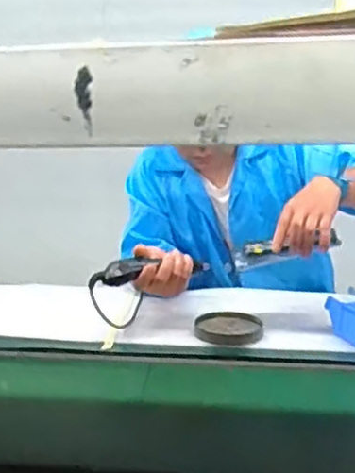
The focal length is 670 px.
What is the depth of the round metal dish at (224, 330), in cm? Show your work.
Opposite edges: (193, 328), (263, 328)
True span ≈ 11.9 cm
Apparent span = 263 - 193 = 70 px
Depth = focal length * true span / apparent span = 670 * 11.9 / 70 = 113.9 cm
